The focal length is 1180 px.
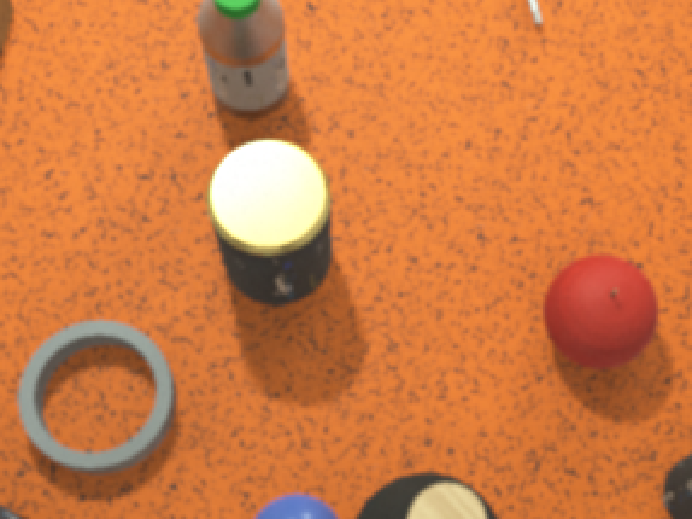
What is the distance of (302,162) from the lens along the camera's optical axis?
2.339 ft

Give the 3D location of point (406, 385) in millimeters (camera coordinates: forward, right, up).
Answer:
(780, 40, -83)

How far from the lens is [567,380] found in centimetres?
78.1

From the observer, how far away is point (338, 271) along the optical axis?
0.806 meters

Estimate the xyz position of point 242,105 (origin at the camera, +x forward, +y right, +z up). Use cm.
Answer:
(82.3, -7.1, 10.6)

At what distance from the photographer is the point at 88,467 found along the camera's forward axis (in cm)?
73.8

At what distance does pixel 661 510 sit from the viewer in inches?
29.63

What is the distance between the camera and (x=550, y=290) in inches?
29.70

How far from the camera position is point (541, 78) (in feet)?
2.808

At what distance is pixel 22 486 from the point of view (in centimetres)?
75.8

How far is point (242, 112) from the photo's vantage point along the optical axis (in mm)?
833
